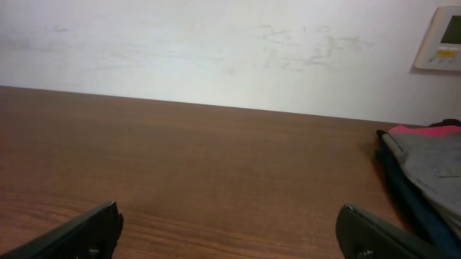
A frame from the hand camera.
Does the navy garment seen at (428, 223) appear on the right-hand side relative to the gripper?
yes
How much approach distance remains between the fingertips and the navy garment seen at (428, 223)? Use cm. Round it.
14
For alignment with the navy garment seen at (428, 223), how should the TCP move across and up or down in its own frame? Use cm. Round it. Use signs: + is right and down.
25, 16
